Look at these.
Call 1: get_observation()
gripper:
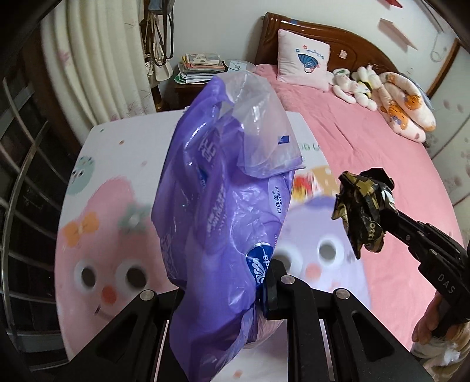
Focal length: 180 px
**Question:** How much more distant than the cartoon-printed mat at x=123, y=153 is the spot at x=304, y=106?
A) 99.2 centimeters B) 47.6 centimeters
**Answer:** B) 47.6 centimeters

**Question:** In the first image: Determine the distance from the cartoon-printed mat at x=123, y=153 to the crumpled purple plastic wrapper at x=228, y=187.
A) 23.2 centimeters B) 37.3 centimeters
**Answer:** B) 37.3 centimeters

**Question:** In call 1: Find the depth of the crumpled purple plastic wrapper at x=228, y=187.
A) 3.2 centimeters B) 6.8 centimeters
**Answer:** B) 6.8 centimeters

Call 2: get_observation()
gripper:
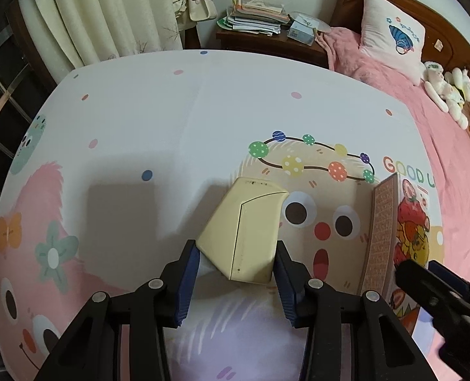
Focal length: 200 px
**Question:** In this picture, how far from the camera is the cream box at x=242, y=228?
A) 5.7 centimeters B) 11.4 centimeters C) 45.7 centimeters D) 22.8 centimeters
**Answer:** B) 11.4 centimeters

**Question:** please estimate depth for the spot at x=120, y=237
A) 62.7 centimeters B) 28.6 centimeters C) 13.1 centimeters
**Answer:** C) 13.1 centimeters

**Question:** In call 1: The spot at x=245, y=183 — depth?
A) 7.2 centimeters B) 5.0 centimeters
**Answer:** A) 7.2 centimeters

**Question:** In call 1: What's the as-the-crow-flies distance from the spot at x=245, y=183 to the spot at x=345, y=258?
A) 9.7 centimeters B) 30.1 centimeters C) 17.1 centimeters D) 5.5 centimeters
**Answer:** B) 30.1 centimeters

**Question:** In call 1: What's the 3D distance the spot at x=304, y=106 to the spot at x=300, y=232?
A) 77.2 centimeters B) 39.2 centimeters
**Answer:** A) 77.2 centimeters

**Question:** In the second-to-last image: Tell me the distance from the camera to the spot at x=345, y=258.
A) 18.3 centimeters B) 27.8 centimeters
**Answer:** B) 27.8 centimeters

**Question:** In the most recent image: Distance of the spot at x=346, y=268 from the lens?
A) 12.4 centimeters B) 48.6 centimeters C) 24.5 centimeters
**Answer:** A) 12.4 centimeters

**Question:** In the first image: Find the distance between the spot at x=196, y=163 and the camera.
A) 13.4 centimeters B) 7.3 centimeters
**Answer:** B) 7.3 centimeters

